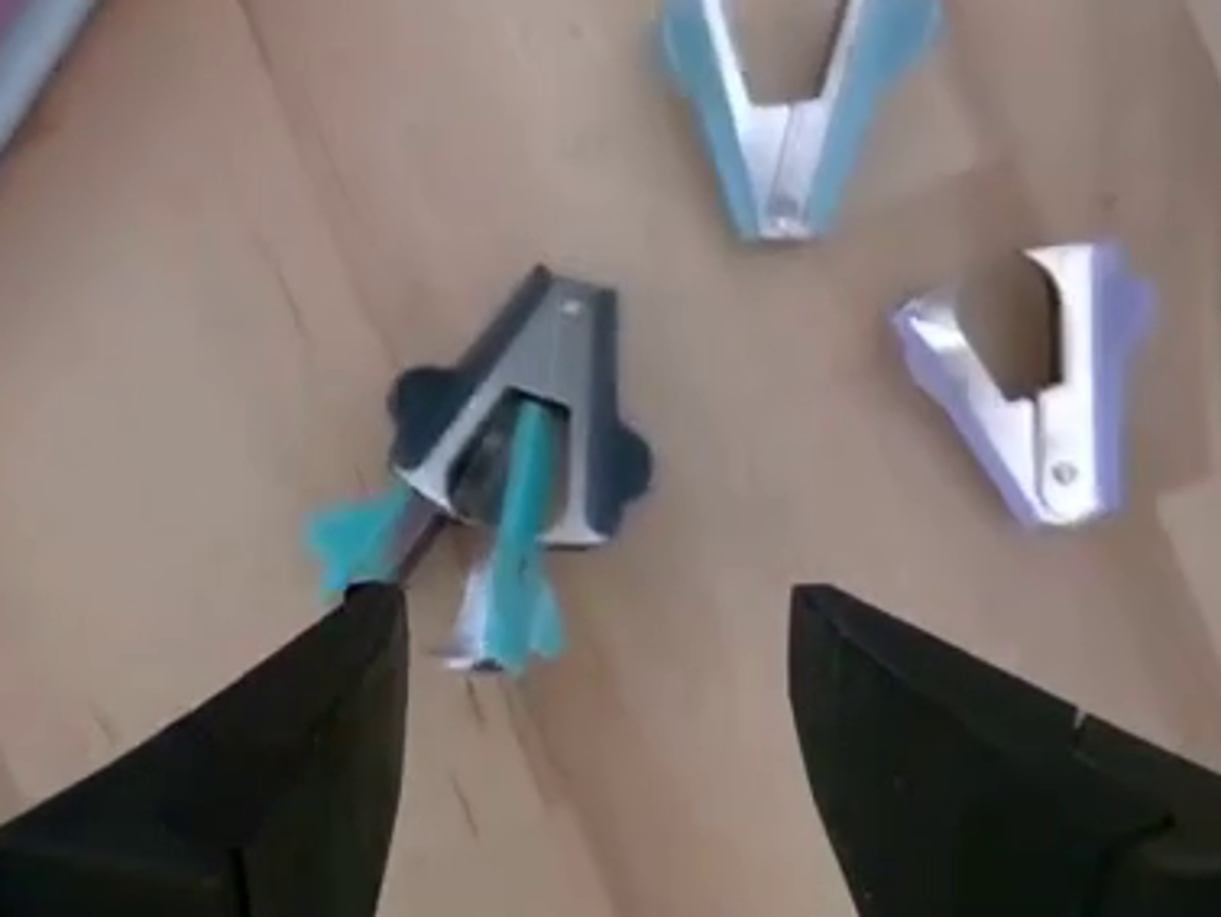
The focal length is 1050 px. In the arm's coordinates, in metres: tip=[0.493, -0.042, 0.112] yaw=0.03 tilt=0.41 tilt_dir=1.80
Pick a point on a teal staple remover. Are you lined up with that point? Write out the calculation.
Teal staple remover: at (519, 461)
Spot straight below the gripper: (607, 573)
Offset right in the image ≈ -0.017 m
Offset up in the image ≈ 0.024 m
Image right, in the arm's axes = (cos(yaw), sin(yaw)) = (cos(0.03), sin(0.03)) = (1.000, 0.030)
Image up, in the arm's axes = (-sin(yaw), cos(yaw)) = (-0.030, 1.000)
Move = offset right × image right + offset up × image up = -0.017 × (1.000, 0.030) + 0.024 × (-0.030, 1.000) = (-0.018, 0.023) m
Goal = tip + move = (0.493, -0.042) + (-0.018, 0.023) = (0.475, -0.019) m
Distance to move = √((-0.018)² + 0.023²) = 0.029 m
Lined up (within 0.02 m)? 0.029 ≥ 0.02, so no
